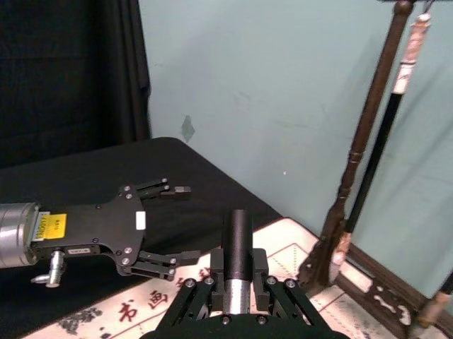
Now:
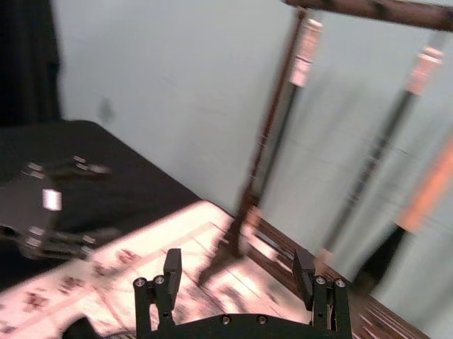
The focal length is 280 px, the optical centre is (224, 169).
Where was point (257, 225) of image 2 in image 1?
[347, 251]
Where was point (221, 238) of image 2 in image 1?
[307, 262]
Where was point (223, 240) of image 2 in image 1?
[309, 264]
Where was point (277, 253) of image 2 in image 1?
[373, 286]
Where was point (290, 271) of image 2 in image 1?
[390, 309]
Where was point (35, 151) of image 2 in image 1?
[127, 168]
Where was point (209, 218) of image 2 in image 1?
[293, 239]
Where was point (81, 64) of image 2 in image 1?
[166, 86]
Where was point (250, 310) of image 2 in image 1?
out of view
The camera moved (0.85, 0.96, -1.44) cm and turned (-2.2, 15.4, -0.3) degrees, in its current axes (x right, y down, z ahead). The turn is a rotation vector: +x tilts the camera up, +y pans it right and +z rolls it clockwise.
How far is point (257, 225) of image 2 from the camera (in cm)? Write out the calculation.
In image 1: (347, 251)
Lens distortion: small
Corrected for the turn = (347, 251) rotated by (2.2, -15.4, 0.3) degrees = (264, 234)
Shift in y = 234 - 225 = 9 px, too small to triangulate
Depth ≈ 32.0 cm
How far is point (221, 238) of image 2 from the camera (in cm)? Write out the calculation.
In image 1: (307, 262)
Lens distortion: small
Corrected for the turn = (307, 262) rotated by (2.2, -15.4, 0.3) degrees = (229, 247)
Shift in y = 247 - 238 = 9 px, too small to triangulate
Depth ≈ 34.2 cm
